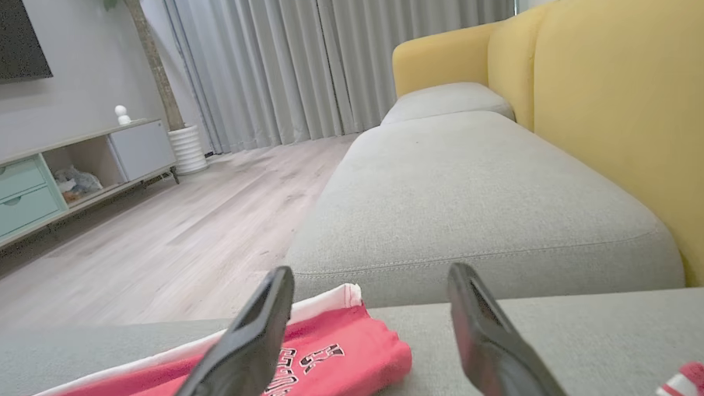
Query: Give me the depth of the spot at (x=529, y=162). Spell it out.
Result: sixty-nine centimetres
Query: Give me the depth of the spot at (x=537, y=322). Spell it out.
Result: twenty-nine centimetres
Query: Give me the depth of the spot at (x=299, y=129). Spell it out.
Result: three hundred seventy-two centimetres
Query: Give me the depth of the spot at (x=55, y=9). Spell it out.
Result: two hundred fifty-three centimetres
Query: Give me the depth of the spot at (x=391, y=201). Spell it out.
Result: sixty-four centimetres
